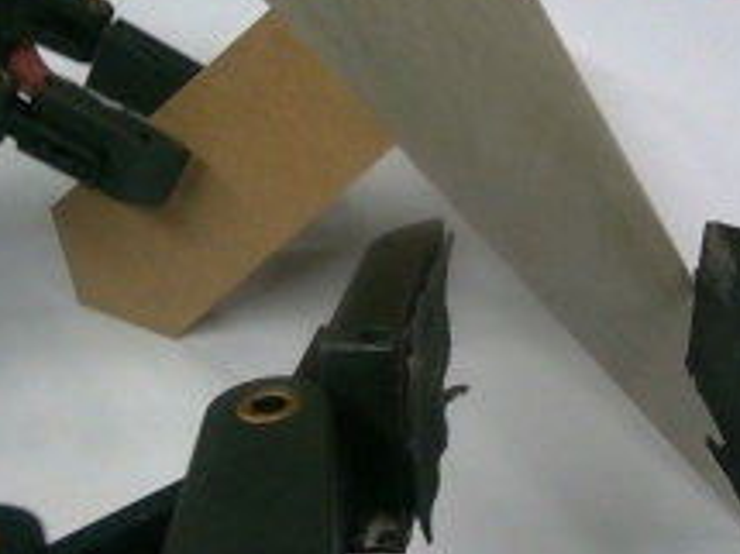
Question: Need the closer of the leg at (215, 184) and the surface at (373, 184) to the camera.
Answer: leg at (215, 184)

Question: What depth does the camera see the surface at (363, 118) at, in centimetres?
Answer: 19

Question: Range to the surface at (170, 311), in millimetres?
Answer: 272

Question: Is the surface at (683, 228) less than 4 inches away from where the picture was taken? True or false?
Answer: False

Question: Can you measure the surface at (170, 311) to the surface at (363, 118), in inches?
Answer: 5

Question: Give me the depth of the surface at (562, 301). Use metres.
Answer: 0.08

